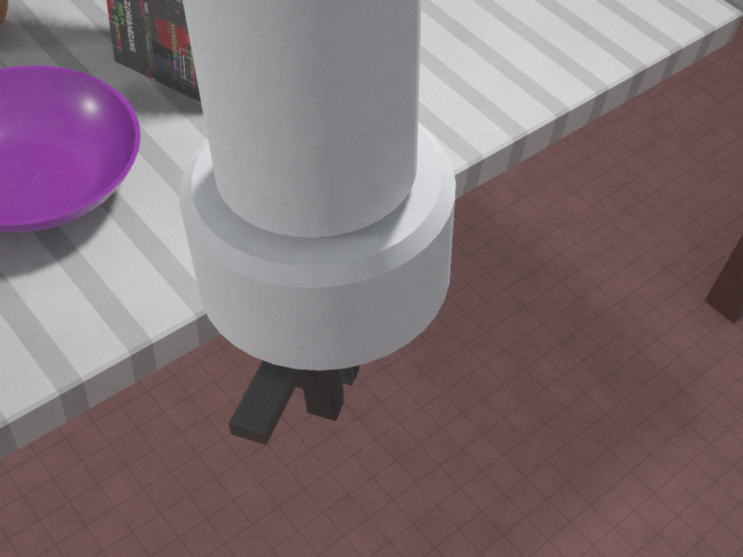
Q: In this picture, how far from the camera is pixel <115, 67>? Tell me briefly.
A: Its depth is about 25.9 in.
Q: Identify the one closer to the camera: pixel <83, 85> or pixel <622, 131>. Tell me briefly.
A: Pixel <83, 85> sits closer.
Q: How far is pixel <671, 263> from me, looking through this camera? Tell me briefly.
A: Depth: 67.2 in.
Q: More than 33 in between the camera and pixel <126, 49>? (yes/no)
A: no
Q: Of the two, pixel <101, 184> and pixel <304, 63>, which one is farther back? Tell me briefly.
A: Pixel <101, 184>.
Q: How distant is pixel <115, 67> from pixel <101, 184>? Tell me briefly.
A: 4.6 in
Q: Please estimate how far pixel <622, 131> lies from pixel <126, 49>. Tell me briefly.
A: 56.2 in
Q: Tell me the distance between pixel <671, 263> and pixel <83, 85>. Tell me briefly.
A: About 51.5 in apart.
